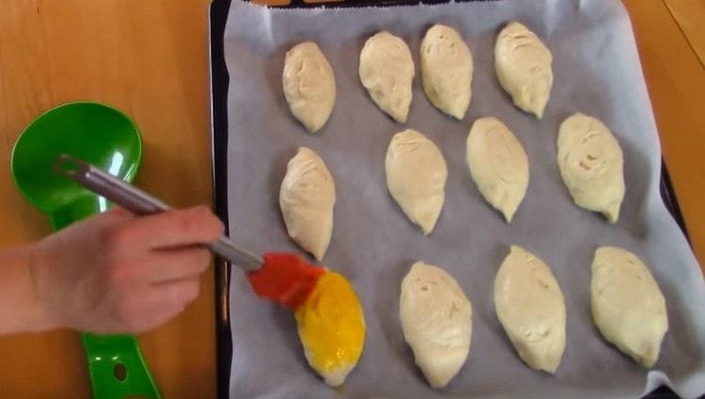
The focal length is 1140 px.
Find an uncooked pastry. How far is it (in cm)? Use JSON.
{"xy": [435, 322], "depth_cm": 91.9}
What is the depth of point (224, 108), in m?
1.016
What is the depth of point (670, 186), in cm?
101.6
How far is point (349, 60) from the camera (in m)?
1.084
